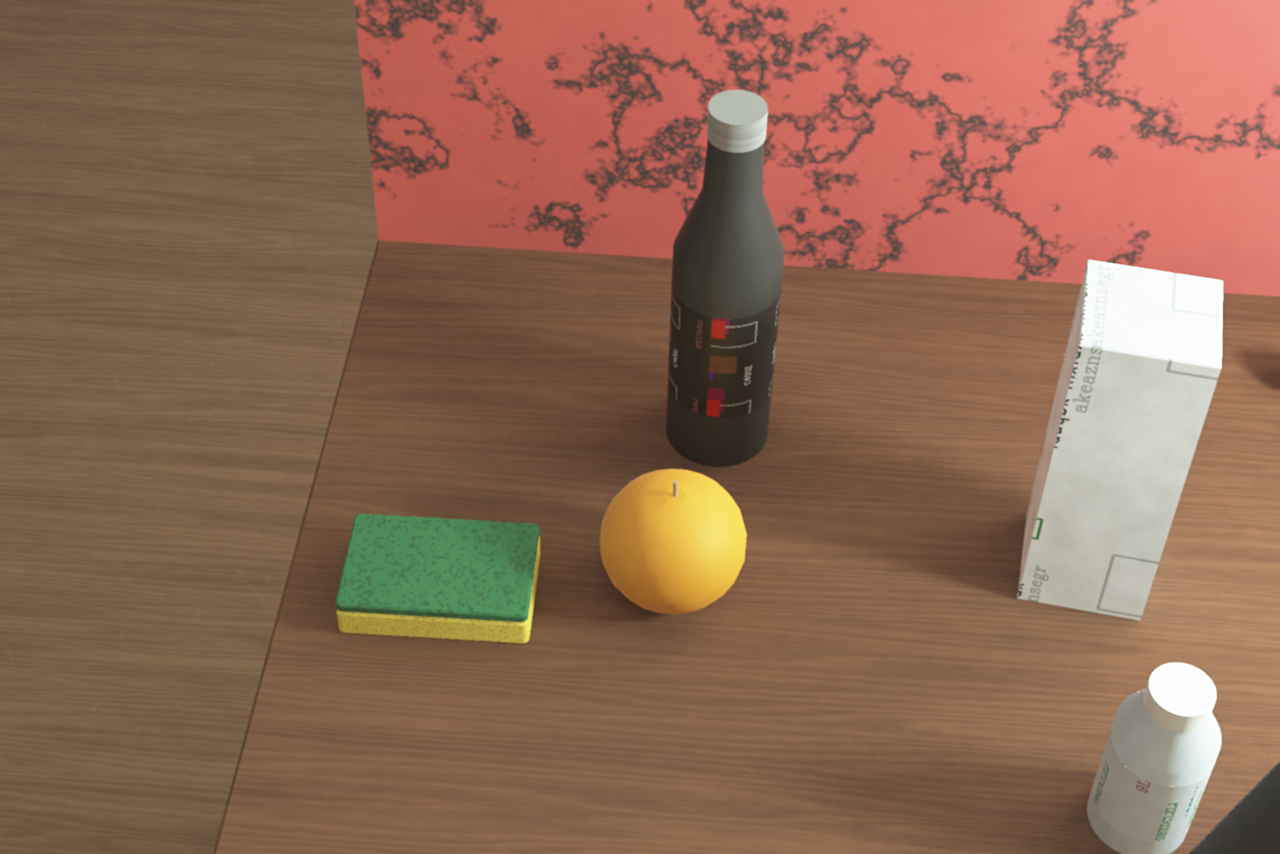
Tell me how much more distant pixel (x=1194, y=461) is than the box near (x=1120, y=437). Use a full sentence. Relative to the camera, pixel (x=1194, y=461) is deeper than the box near (x=1120, y=437) by 17.4 cm.
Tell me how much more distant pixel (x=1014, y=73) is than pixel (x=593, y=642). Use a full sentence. Relative to the camera, pixel (x=1014, y=73) is deeper than pixel (x=593, y=642) by 15.9 cm.
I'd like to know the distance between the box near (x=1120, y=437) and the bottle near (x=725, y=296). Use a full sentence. From the box near (x=1120, y=437) to the bottle near (x=725, y=296) it is 21.7 cm.
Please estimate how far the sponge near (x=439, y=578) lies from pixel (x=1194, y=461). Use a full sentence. The estimated distance from pixel (x=1194, y=461) to the sponge near (x=439, y=578) is 44.5 cm.
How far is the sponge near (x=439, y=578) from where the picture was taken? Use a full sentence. In camera coordinates, the sponge near (x=439, y=578) has a depth of 101.1 cm.
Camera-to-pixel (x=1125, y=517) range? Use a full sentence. The distance between the lens and pixel (x=1125, y=517) is 97.8 cm.
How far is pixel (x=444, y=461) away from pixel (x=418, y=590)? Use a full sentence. The Euclidean distance from pixel (x=444, y=461) to pixel (x=418, y=590) measures 12.0 cm.
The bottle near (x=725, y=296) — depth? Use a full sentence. The distance between the lens and the bottle near (x=725, y=296) is 101.3 cm.
